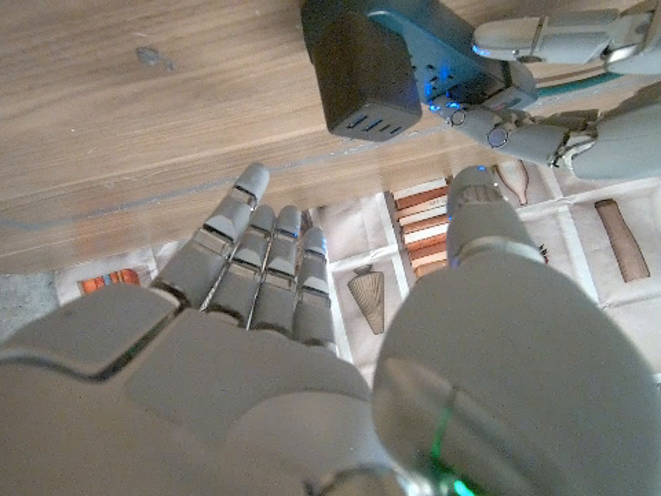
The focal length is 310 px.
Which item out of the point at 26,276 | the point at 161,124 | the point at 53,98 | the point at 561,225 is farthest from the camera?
the point at 561,225

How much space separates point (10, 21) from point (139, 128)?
0.104m

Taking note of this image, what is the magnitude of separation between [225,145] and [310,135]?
0.299 ft

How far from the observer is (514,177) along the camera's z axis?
704 millimetres

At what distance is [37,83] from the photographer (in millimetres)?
168

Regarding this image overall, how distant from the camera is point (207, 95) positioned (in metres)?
0.224

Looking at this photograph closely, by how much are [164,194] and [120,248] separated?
276mm

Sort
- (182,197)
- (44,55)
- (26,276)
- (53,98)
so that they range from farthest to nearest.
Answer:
(26,276) → (182,197) → (53,98) → (44,55)

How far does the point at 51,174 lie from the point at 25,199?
64 millimetres

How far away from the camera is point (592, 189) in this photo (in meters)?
0.710

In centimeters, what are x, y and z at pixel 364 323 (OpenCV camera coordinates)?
(6.8, 14.8, 65.5)

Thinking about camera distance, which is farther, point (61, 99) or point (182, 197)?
point (182, 197)

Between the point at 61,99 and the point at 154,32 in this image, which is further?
the point at 61,99

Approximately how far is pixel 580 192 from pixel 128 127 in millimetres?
830

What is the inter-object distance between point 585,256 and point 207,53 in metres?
0.794

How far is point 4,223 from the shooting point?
32.6 centimetres

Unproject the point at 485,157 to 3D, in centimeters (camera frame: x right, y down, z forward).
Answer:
(29.2, -15.8, 63.0)

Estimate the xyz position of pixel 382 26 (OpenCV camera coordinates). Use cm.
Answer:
(2.5, -10.2, 16.0)

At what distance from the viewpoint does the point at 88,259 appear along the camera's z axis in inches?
22.55

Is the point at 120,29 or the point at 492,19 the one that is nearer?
the point at 120,29

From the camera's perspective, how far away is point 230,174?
373mm

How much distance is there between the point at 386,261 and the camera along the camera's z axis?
668 mm

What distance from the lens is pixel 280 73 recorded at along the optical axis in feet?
0.739
